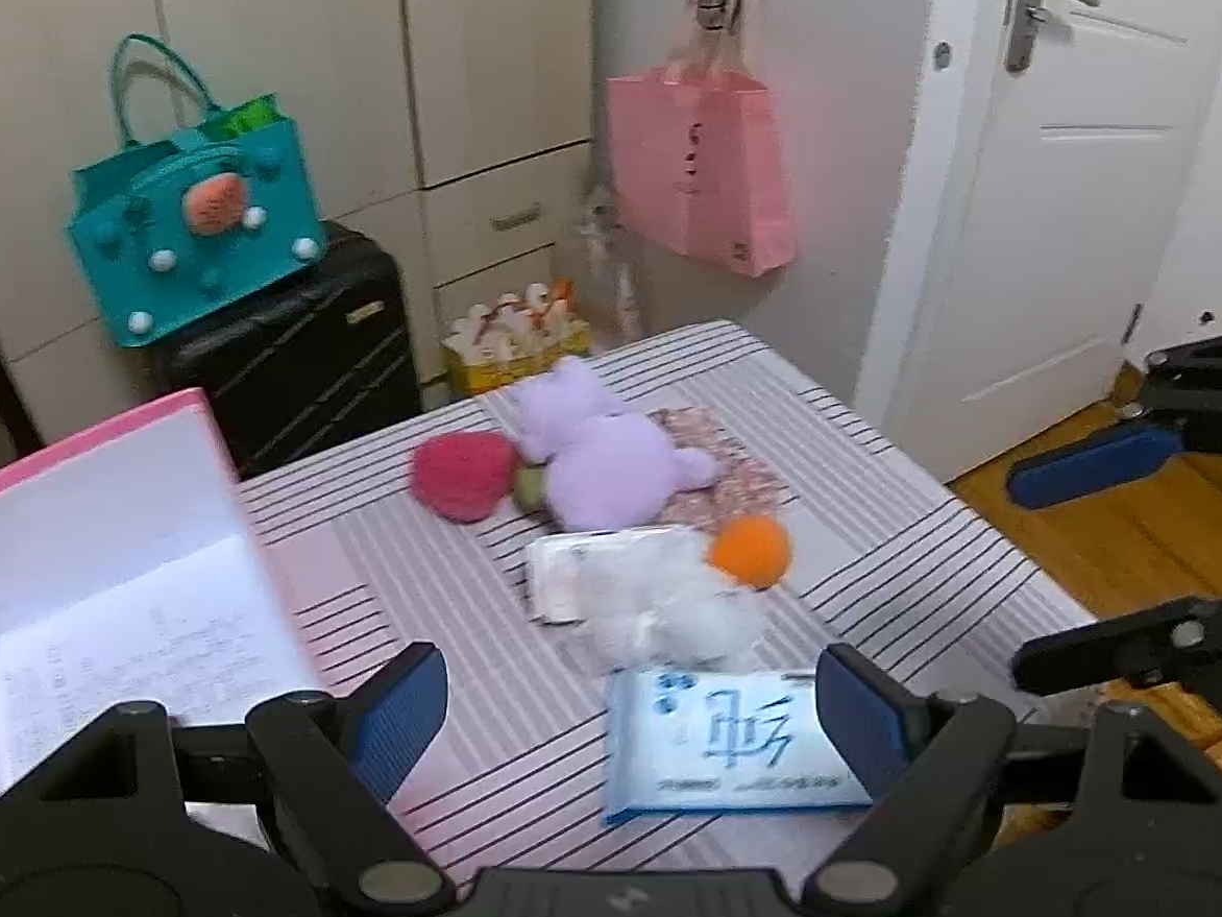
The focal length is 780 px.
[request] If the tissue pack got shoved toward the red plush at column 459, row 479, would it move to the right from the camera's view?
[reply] No
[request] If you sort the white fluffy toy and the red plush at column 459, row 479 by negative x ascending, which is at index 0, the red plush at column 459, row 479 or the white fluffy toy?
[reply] The white fluffy toy
